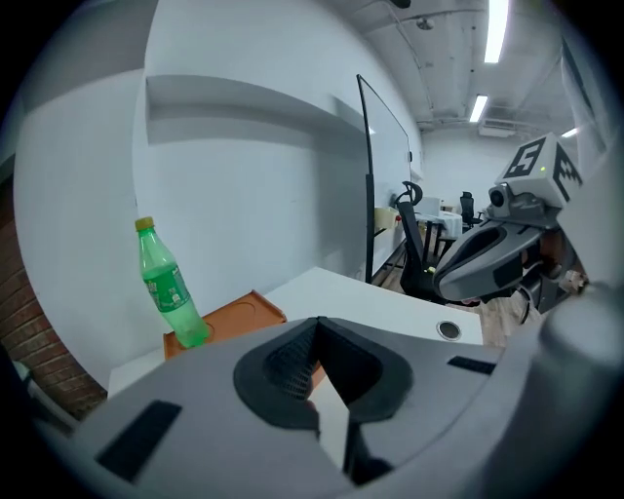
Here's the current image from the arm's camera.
Input: Which is farther from the spot the photo was taken from, the spot at column 392, row 248 or the box located at column 239, row 314?
Output: the spot at column 392, row 248
Input: From the camera, how far is the spot at column 354, row 302?
Output: 40.2 cm
Input: Give me the range from the camera to the spot at column 226, row 189.
Output: 47.9 cm
Input: Depth to the spot at column 397, row 190, please.
Output: 101.1 cm
Input: How far from the camera would you say the spot at column 198, row 132 is?
Output: 35.1 cm
